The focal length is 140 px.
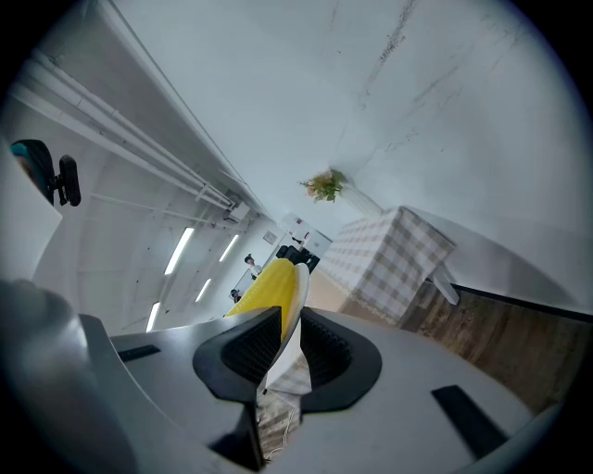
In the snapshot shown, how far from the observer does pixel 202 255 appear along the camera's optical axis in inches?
169.83

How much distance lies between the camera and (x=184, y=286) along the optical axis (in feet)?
13.186

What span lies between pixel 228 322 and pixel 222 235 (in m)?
5.331

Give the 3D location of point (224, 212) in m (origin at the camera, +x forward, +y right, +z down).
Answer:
(3.936, -2.093, -0.760)

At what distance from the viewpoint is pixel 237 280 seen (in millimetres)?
4767

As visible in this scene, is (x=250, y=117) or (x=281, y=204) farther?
(x=281, y=204)

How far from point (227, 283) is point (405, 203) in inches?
216.71

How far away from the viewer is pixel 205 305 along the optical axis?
4.620 meters

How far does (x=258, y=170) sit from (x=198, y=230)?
3.378m

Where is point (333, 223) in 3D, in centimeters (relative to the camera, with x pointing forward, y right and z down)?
(124.3, 36.0, -12.7)

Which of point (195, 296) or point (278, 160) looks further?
point (195, 296)

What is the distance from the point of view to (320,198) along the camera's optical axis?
0.602 metres

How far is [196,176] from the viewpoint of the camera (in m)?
1.901

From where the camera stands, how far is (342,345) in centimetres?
6.2

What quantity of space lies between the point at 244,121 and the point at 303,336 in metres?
0.884

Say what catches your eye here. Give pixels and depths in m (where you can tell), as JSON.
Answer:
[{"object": "plate", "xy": [295, 311]}, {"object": "corn", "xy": [270, 287], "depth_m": 0.122}]

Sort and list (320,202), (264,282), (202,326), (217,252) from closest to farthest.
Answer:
(202,326)
(264,282)
(320,202)
(217,252)

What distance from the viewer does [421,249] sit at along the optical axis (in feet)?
1.415
